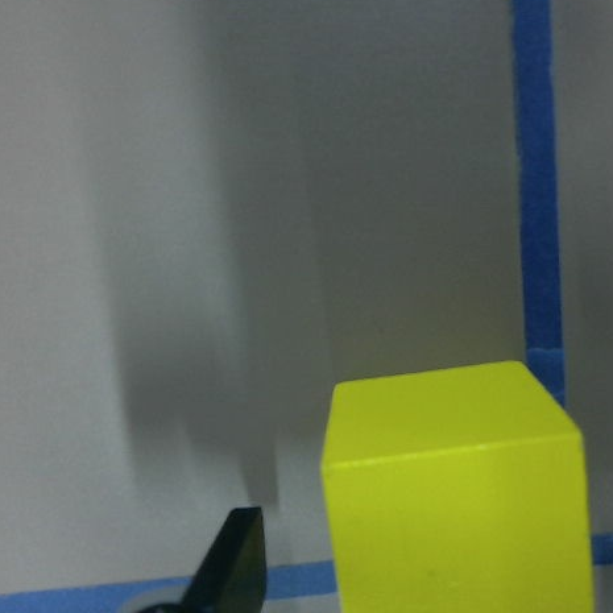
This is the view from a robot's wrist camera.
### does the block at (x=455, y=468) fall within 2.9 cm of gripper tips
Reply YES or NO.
NO

